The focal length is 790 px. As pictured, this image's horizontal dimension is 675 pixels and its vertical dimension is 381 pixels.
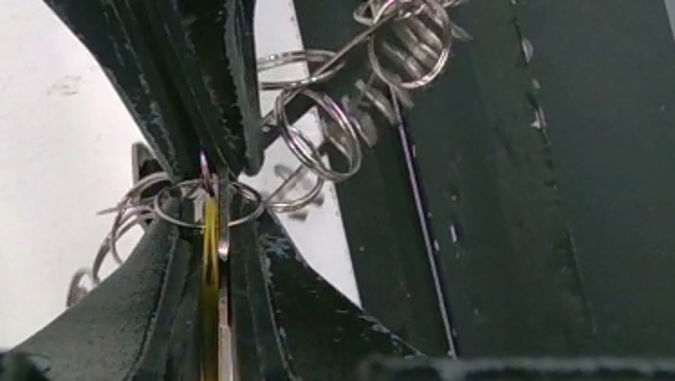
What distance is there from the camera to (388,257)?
1.224 feet

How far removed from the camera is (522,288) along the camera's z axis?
1.223 feet

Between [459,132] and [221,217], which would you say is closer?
[221,217]

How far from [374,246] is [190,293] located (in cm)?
27.6

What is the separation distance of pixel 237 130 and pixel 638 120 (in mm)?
283

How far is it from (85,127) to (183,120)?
0.249 m

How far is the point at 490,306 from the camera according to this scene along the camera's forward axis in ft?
1.222

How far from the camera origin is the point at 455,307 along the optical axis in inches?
14.69

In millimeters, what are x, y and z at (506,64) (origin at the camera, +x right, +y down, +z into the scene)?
(76, -59, 372)

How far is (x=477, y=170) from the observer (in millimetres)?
373

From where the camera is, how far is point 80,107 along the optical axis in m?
0.362

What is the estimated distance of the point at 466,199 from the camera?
373mm

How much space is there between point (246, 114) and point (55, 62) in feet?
0.852

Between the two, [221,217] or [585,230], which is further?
[585,230]

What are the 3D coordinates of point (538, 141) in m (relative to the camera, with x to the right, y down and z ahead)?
(0.090, -0.023, 0.373)

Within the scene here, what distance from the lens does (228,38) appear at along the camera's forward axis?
11.9 cm
